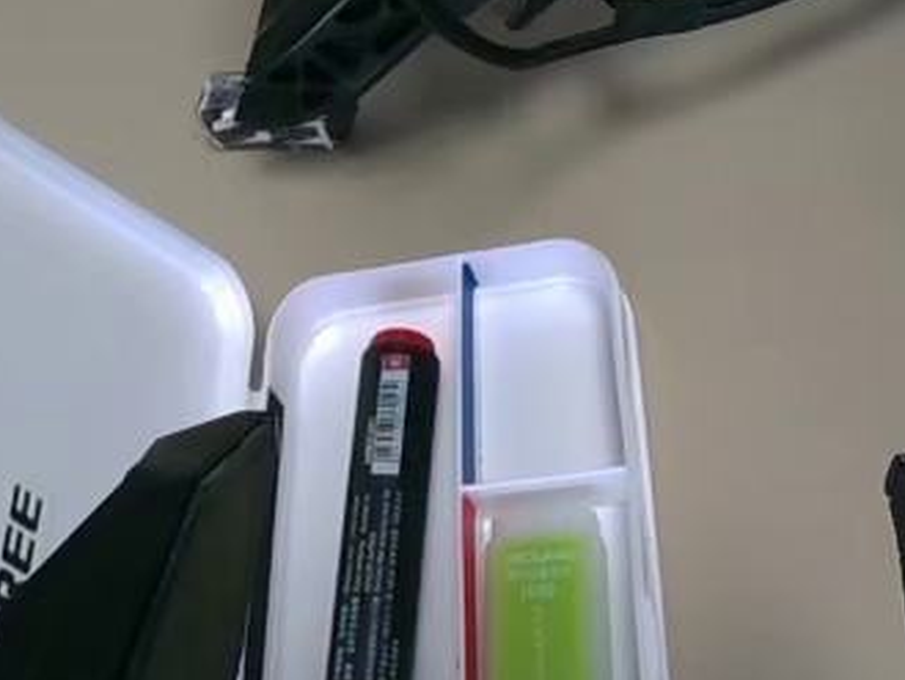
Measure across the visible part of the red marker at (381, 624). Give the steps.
Real size ≈ 1.6 cm
Edges: (334, 619), (416, 628)
Apparent size = √((416 - 334)² + (628 - 619)²) = 82 px
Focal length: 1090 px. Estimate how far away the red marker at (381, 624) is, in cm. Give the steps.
Depth = focal length × real size / apparent size = 1090 × 1.6 / 82 = 21.3 cm
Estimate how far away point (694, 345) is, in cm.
24.8
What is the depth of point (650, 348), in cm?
25.1
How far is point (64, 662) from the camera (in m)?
0.080
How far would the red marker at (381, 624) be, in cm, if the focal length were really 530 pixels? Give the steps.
Depth = focal length × real size / apparent size = 530 × 1.6 / 82 = 10.3 cm
